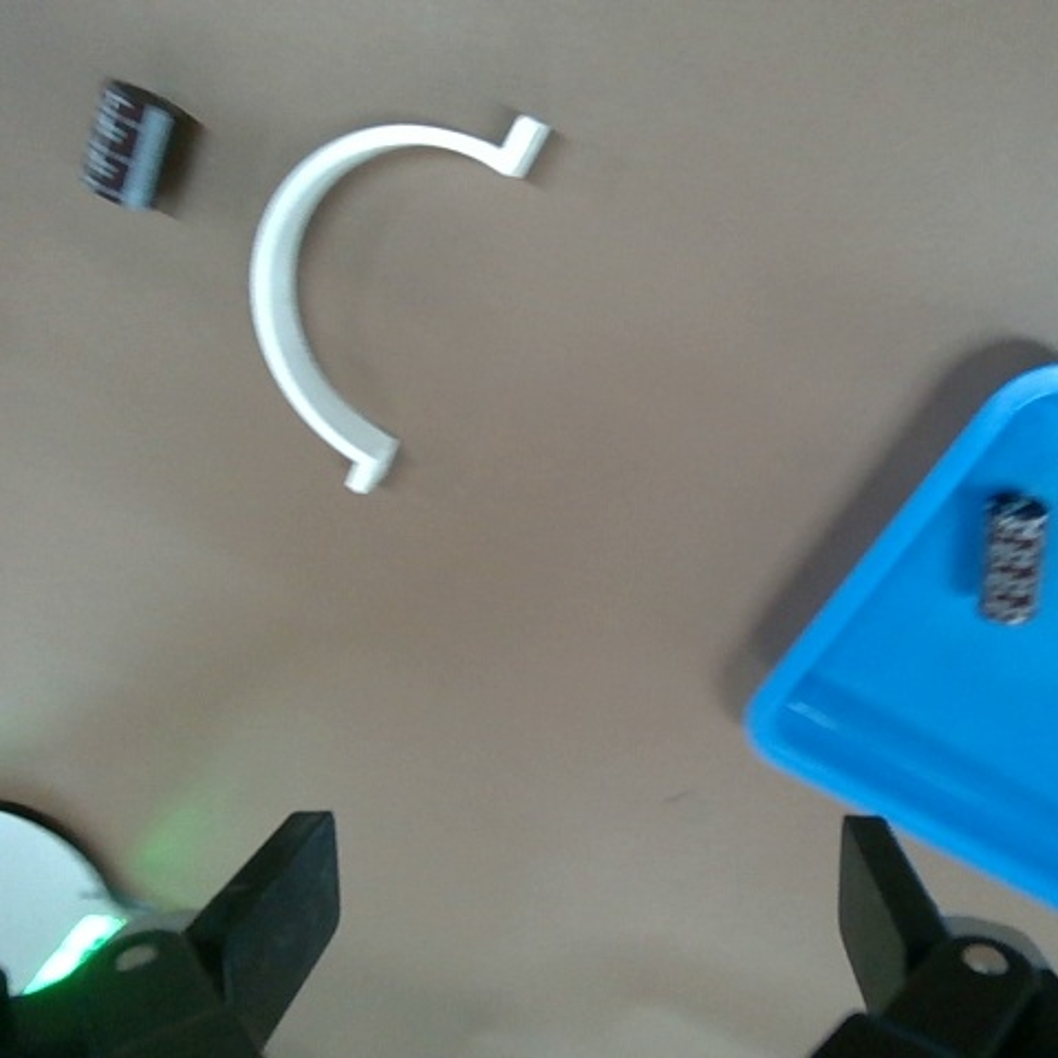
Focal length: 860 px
In a swap of the white curved bracket and the dark cylindrical electrolytic capacitor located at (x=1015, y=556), is the white curved bracket's trip across the image toward the left or right?
Answer:
right
If the dark cylindrical electrolytic capacitor were pushed directly away from the centre of the photo, which way would it move in the image, right or left?
Answer:
right
Hit the white curved bracket from its left side, as seen in the image: would it move toward the picture's middle?
Answer:
yes
